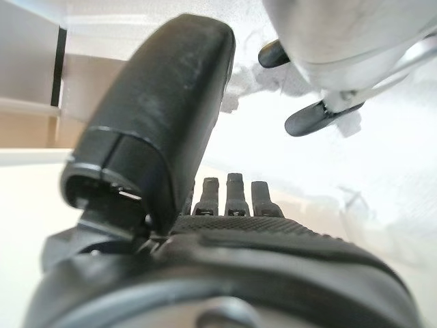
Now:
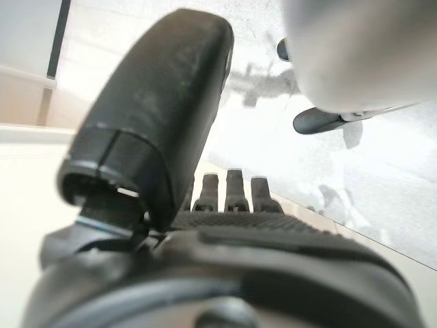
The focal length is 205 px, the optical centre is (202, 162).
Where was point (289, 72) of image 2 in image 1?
[276, 73]
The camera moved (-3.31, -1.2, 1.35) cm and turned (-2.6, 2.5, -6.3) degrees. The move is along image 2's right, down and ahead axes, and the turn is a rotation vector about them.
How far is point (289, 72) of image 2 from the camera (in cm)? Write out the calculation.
Match in image 1: (276, 73)
Lens distortion: small
With the camera's turn undone = (276, 73) rotated by (2.6, -2.5, 6.3) degrees = (277, 72)
Parallax in x = 277 - 289 = -12 px
Pixels from centre = 277 - 202 = 75 px
Depth = (focal length * move right - pixels from centre * move ahead) / parallax = (205 * (-3.31) - 75 * 1.35) / (-12) = (-678.55 - 101.25) / (-12) = -779.8 / (-12) = 65.0 cm
